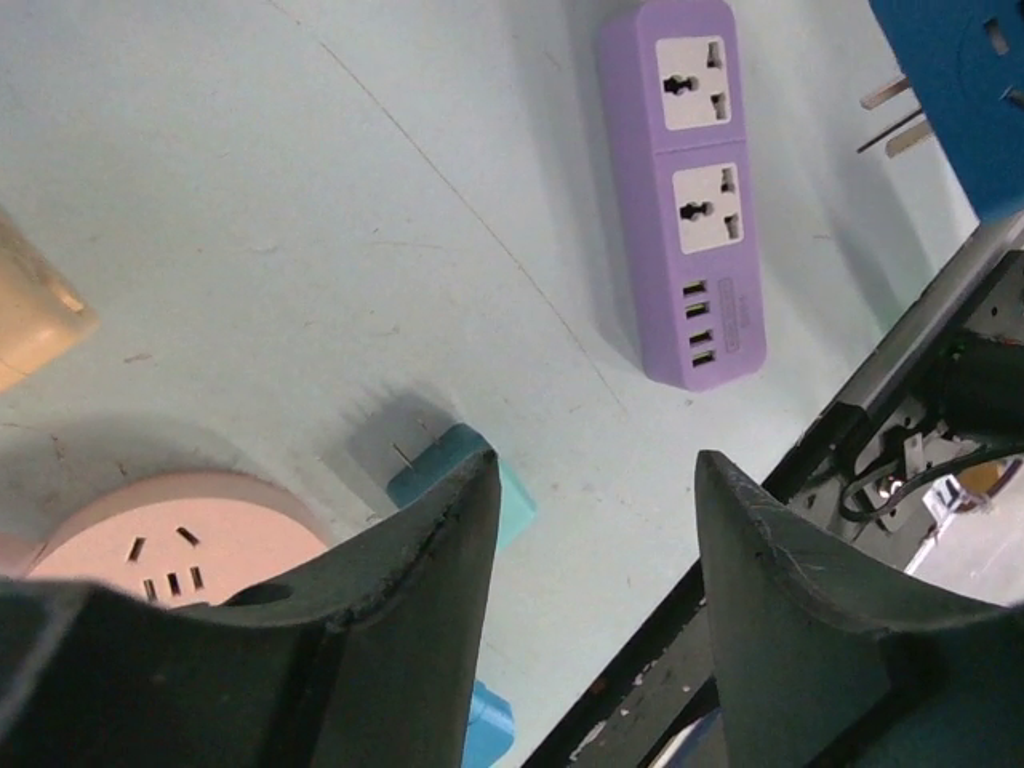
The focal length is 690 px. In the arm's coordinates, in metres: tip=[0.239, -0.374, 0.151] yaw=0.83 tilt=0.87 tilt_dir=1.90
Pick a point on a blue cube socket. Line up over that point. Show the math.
Blue cube socket: pixel (1023, 68)
Where the gripper would land: (419, 383)
Offset right in the image ~ 0.076 m
Offset up in the image ~ 0.083 m
Image right, in the arm's axes = (cos(yaw), sin(yaw)) = (cos(0.83), sin(0.83)) = (0.675, 0.738)
Image up, in the arm's axes = (-sin(yaw), cos(yaw)) = (-0.738, 0.675)
Move = offset right * image right + offset up * image up = 0.076 * (0.675, 0.738) + 0.083 * (-0.738, 0.675) = (-0.010, 0.112) m
Target = tip + move = (0.239, -0.374) + (-0.010, 0.112) = (0.229, -0.262) m
Length of the move = sqrt((-0.010)**2 + 0.112**2) = 0.112 m
Already lined up (within 0.02 m)? 0.112 >= 0.02, so no
